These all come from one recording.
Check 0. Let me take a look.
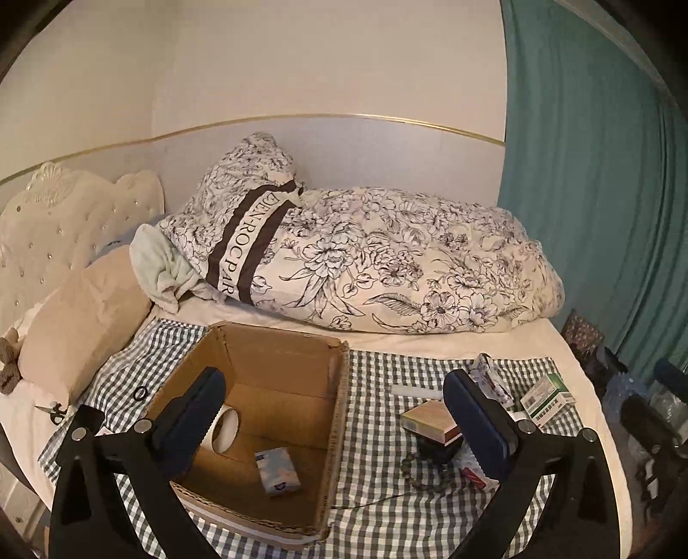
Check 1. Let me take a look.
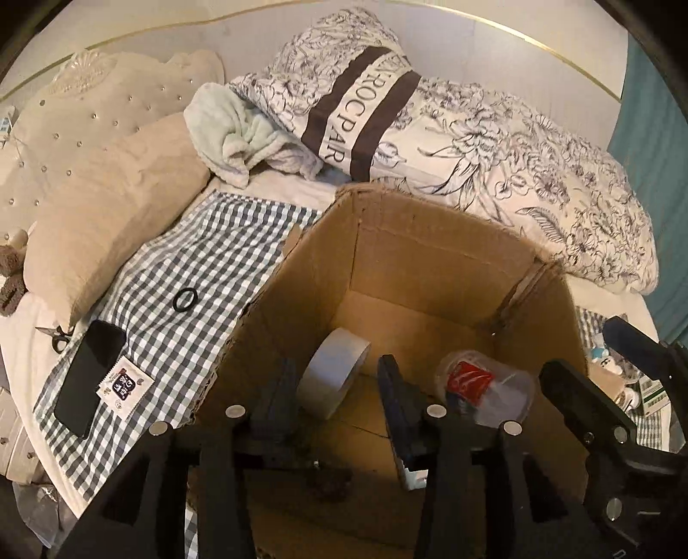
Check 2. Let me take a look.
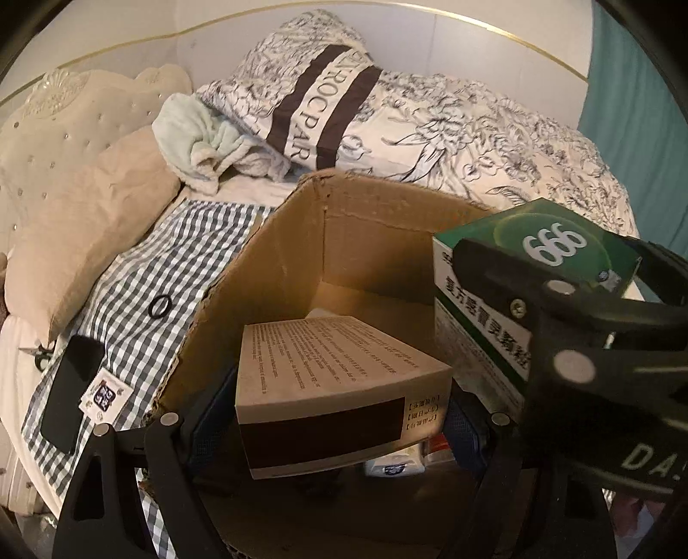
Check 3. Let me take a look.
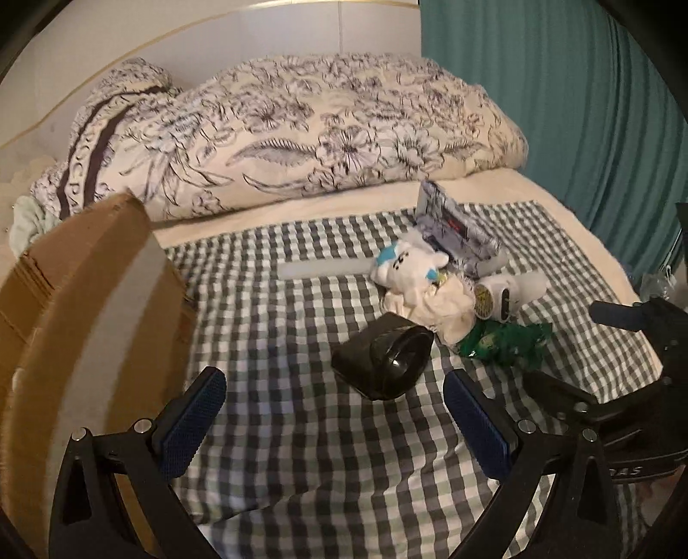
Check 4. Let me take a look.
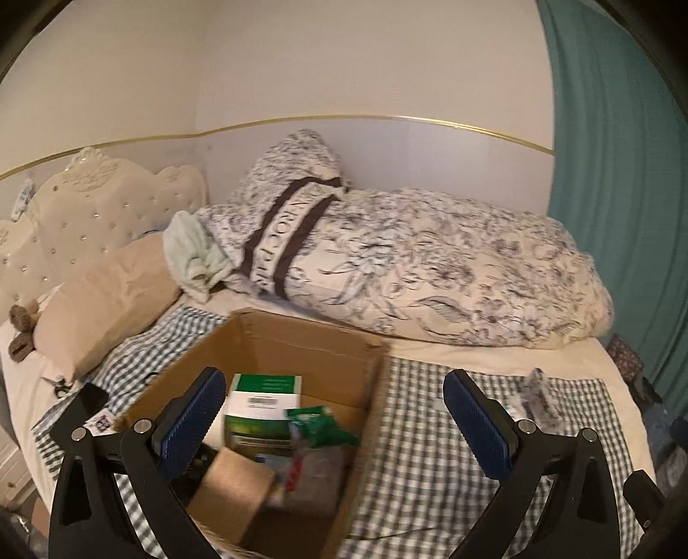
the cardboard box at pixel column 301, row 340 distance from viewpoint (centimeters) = 36.4
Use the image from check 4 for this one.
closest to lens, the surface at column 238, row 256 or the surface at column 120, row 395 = surface at column 120, row 395
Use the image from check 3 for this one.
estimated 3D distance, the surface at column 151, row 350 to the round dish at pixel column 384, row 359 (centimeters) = 16.4
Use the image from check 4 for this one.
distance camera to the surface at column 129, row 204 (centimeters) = 100.8
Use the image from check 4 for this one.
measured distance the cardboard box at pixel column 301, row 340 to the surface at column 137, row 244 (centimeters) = 68.7
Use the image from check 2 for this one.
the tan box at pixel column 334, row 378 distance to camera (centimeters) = 8.2
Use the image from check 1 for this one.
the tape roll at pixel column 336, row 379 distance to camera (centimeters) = 19.2
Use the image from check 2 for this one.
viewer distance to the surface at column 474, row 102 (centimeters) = 41.3
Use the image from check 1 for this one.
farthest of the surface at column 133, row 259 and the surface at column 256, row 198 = surface at column 256, row 198
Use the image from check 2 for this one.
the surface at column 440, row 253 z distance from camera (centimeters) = 10.5
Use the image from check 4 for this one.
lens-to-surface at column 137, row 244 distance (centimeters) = 66.2
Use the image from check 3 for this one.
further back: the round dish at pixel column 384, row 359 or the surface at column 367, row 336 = surface at column 367, row 336
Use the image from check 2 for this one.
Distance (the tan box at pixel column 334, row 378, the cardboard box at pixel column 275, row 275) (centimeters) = 13.5
